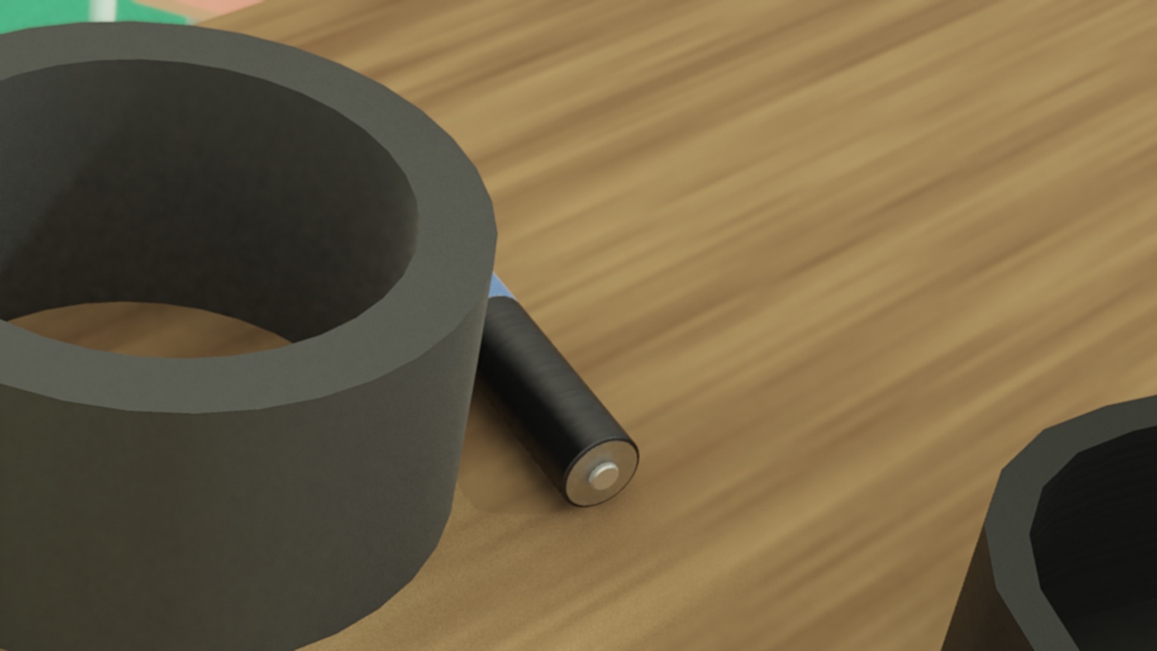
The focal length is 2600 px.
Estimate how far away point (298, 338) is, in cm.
43.5
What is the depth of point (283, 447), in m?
0.352
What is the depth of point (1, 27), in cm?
218.3
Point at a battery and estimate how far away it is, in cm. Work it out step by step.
Pixel: (550, 406)
Edges: (506, 423), (573, 368)
Size in the image = √((573 - 506)² + (423 - 368)²) = 87 px
Physical size ≈ 1.4 cm
Distance from the camera = focal length × physical size / size in the image = 2600 × 1.4 / 87 = 41.8 cm
